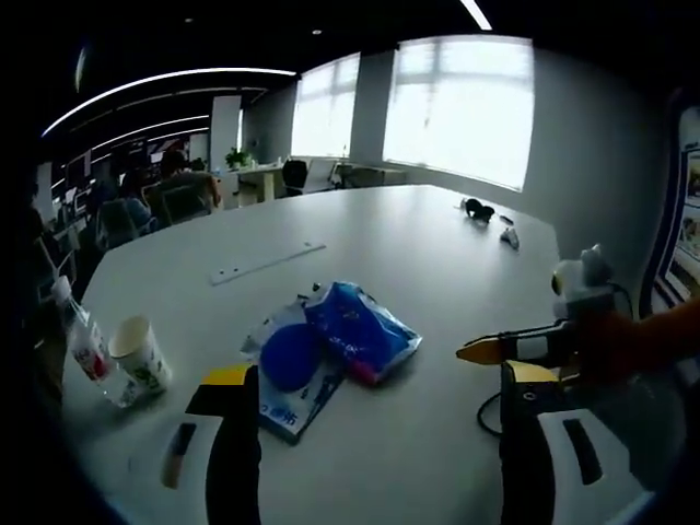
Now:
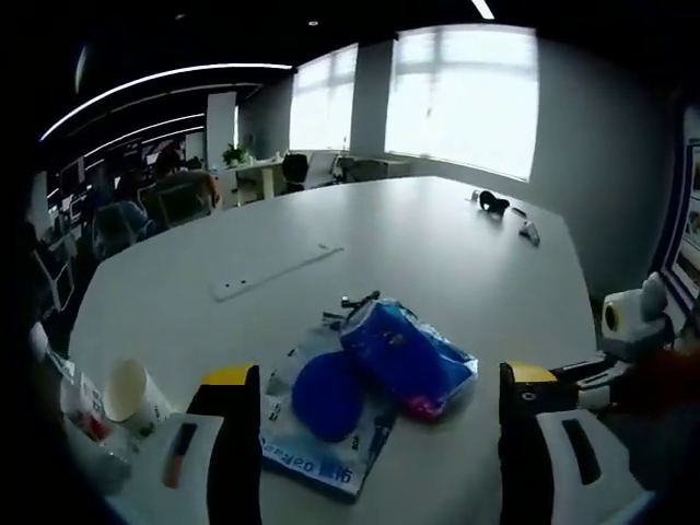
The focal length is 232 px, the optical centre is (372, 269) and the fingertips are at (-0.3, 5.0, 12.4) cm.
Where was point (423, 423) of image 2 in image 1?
[367, 385]
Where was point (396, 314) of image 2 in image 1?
[352, 294]
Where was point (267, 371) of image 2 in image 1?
[245, 334]
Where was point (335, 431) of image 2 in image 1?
[290, 384]
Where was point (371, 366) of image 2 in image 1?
[328, 336]
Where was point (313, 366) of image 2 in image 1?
[281, 333]
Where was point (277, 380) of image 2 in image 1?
[251, 341]
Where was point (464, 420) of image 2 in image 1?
[406, 387]
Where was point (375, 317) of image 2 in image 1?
[334, 295]
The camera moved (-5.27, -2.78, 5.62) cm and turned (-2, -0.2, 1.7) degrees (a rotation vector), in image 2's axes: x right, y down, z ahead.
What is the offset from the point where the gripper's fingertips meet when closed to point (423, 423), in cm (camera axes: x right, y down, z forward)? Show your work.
Match in image 1: (367, 385)
Lens distortion: too large to triangulate
Depth ≈ 19.2 cm
Right of the camera ≈ 5.2 cm
Down from the camera ≈ 15.5 cm
Offset = (right, down, depth) - fingertips = (5.2, 15.5, 19.2) - (-0.3, 5.0, 12.4) = (5.5, 10.5, 6.8) cm
Would the fingertips close on that exact spot? no
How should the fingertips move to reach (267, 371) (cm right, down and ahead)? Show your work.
Match in image 1: (245, 334)
Lens distortion: too large to triangulate
Depth ≈ 23.3 cm
Right of the camera ≈ -12.3 cm
Down from the camera ≈ 11.9 cm
Offset = (right, down, depth) - fingertips = (-12.3, 11.9, 23.3) - (-0.3, 5.0, 12.4) = (-12.0, 6.9, 10.9) cm
Would the fingertips close on that exact spot? no
